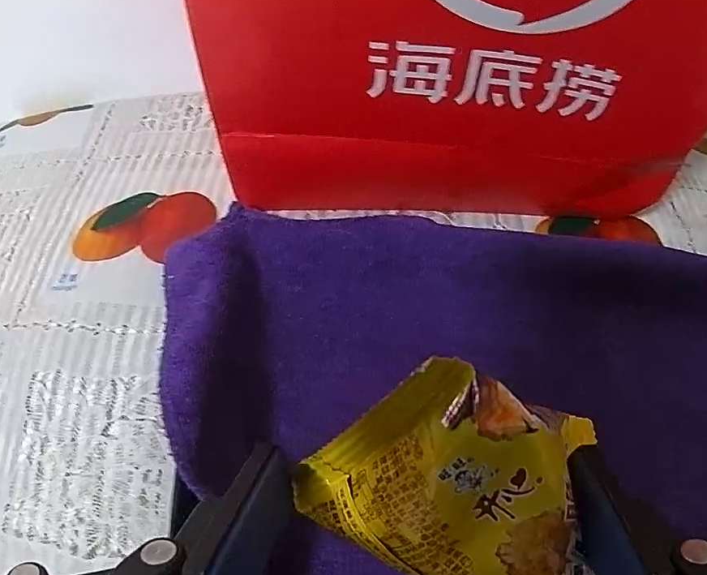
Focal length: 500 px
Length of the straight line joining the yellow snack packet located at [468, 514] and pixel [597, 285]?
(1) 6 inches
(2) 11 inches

(1) 6 inches

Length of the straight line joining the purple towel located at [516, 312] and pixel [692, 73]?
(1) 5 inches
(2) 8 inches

(1) 5 inches

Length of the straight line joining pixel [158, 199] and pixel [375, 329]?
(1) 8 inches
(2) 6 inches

(2) 6 inches

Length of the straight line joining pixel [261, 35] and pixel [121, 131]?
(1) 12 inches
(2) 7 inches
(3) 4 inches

(2) 7 inches

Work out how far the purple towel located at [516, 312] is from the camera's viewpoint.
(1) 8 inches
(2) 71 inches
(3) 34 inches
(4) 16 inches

(1) 8 inches

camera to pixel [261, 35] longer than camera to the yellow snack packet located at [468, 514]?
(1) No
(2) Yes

(2) Yes

